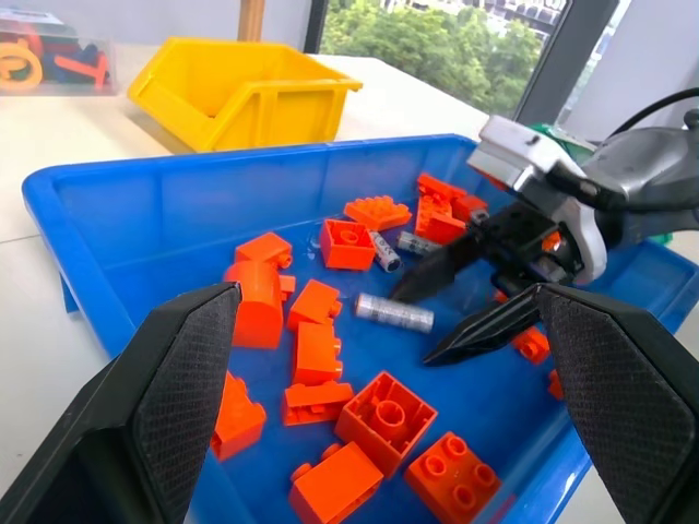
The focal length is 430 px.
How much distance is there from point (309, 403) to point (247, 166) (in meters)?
0.15

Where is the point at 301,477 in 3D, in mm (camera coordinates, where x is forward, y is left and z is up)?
(159, 18, -79)

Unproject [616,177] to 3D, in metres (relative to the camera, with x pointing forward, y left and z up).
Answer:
(0.241, -0.148, 0.049)

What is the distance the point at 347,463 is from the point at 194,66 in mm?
373

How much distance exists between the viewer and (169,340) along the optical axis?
6.9 cm

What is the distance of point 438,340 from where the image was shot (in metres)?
0.25

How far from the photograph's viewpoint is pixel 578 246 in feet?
0.75

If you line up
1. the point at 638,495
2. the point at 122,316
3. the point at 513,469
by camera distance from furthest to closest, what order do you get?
1. the point at 513,469
2. the point at 122,316
3. the point at 638,495

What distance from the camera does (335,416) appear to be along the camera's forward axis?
193 millimetres

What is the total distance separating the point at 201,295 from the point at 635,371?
79mm

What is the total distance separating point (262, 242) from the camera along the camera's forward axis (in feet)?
0.86

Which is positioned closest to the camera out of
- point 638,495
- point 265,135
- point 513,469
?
point 638,495

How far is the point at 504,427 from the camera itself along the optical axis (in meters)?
0.21

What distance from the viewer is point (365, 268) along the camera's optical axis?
0.928ft

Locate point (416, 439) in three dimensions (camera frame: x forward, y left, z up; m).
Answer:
(0.174, -0.026, -0.071)

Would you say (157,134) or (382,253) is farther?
(157,134)

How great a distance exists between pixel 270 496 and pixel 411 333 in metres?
0.12

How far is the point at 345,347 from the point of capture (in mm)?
234

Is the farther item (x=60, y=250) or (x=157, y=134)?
(x=157, y=134)

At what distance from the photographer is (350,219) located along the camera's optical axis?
1.092 feet

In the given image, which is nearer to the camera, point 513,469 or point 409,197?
point 513,469

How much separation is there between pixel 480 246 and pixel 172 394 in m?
0.23

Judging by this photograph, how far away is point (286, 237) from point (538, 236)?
0.525 feet
